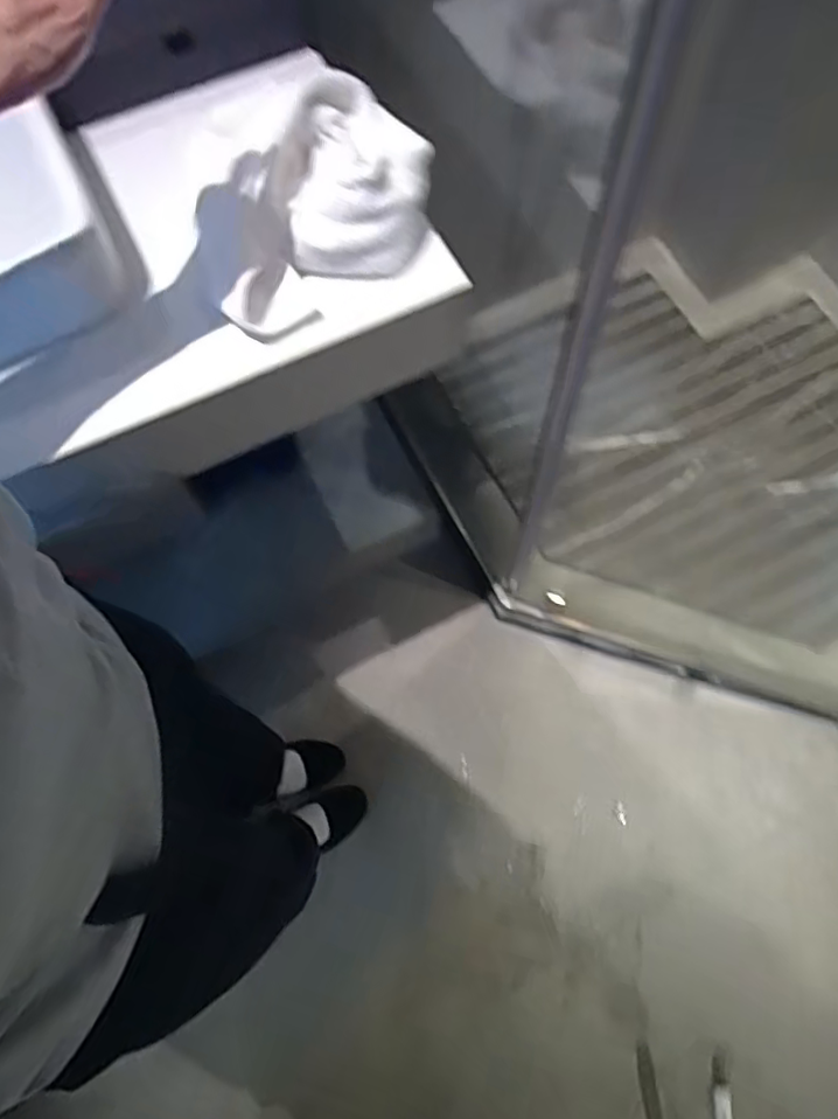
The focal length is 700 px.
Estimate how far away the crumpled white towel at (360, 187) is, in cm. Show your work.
Opposite edges: (349, 74), (349, 279)
Real size ≈ 17.0 cm
Size in the image = 279 - 74 = 205 px
Depth = focal length · real size / size in the image = 700 · 17.0 / 205 = 58.0 cm
